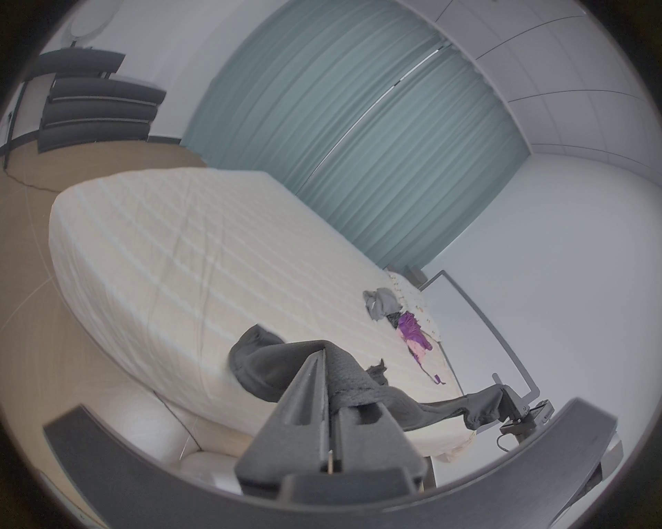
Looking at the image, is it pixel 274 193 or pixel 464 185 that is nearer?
pixel 274 193

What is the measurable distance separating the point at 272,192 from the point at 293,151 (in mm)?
732

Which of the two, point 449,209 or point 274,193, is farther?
point 449,209

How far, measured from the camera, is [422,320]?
1222 millimetres

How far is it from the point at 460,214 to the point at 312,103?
195.9 cm

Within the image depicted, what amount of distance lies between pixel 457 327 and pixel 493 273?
581 millimetres

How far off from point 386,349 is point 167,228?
89.2 cm

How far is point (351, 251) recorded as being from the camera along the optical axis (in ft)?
4.717

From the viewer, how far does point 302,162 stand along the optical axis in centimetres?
159.6

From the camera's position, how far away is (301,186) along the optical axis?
5.588 ft

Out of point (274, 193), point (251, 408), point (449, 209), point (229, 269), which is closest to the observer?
point (251, 408)

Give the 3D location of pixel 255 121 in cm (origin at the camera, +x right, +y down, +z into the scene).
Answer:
(-75.3, -143.7, 140.9)

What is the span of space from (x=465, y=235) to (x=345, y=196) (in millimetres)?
1466

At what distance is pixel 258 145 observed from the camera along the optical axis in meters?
1.523

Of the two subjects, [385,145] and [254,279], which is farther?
[385,145]

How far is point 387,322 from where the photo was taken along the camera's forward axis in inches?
36.56

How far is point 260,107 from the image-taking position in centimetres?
134.2

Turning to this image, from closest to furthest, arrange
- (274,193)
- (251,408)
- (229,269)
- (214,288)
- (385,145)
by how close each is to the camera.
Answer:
(251,408), (214,288), (229,269), (274,193), (385,145)

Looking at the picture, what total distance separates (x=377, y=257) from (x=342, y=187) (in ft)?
2.886

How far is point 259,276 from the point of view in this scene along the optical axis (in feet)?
1.682

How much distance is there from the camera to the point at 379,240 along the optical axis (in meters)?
1.935

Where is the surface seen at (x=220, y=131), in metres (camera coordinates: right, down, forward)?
(-1.175, -1.429, 1.446)

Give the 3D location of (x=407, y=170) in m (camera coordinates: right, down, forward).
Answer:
(0.766, -0.944, 1.577)
